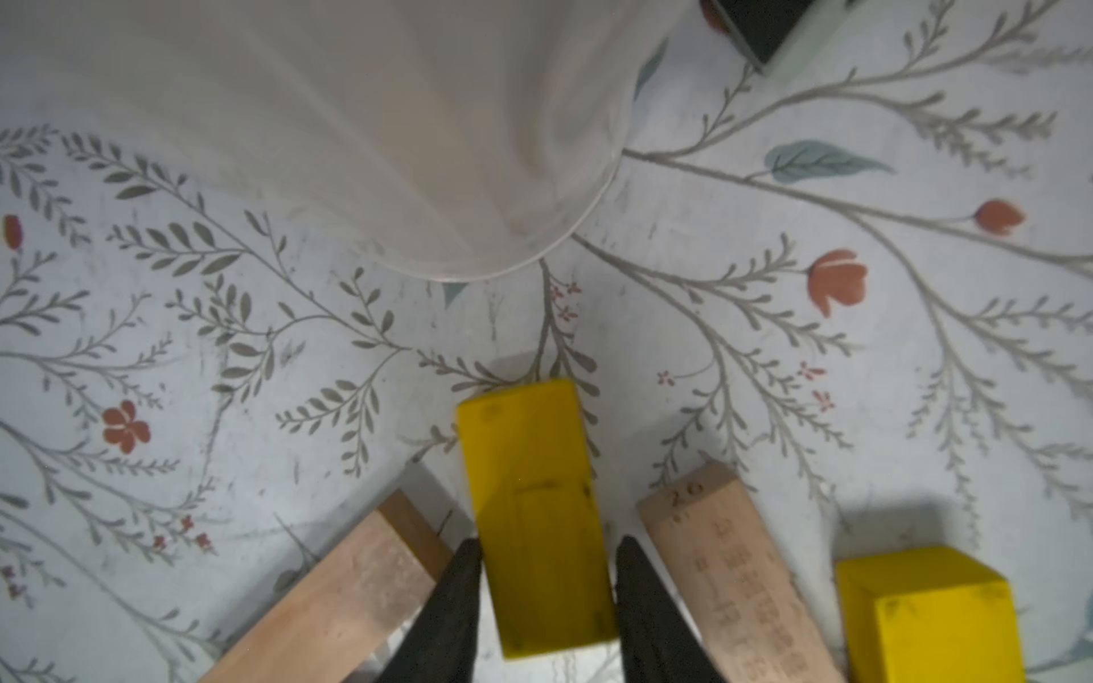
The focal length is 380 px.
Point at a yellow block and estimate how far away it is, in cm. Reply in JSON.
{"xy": [521, 432], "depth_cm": 8.9}
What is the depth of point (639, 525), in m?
0.101
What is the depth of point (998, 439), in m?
0.096
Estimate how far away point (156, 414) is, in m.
0.110
